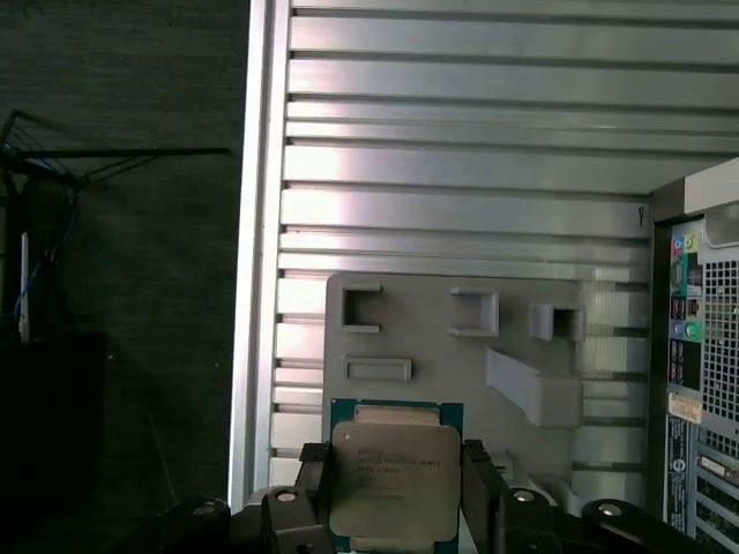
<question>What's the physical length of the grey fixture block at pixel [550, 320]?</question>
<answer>Approximately 4.5 cm</answer>
